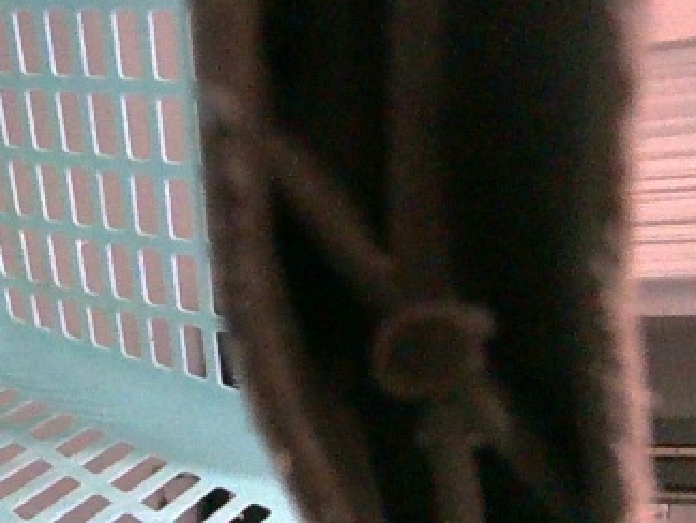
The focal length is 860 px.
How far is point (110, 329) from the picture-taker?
0.317 metres

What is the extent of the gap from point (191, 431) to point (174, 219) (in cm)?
7.8

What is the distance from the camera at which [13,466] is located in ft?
0.956

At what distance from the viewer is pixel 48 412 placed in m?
0.317

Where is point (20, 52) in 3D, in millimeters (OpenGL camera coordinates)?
(-113, 72, -292)

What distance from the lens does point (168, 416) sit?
12.16 inches

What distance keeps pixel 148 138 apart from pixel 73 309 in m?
0.082

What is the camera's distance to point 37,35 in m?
0.286

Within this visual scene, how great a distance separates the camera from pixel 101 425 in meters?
0.312

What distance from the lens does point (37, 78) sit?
29.2cm

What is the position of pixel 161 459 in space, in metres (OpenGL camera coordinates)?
(-0.066, -0.070, -0.298)

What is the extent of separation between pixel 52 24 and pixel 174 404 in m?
0.138

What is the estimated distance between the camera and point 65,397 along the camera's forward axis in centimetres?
32.3

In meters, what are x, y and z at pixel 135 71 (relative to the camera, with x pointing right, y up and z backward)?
(-0.068, 0.061, -0.274)

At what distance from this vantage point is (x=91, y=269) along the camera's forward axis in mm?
311
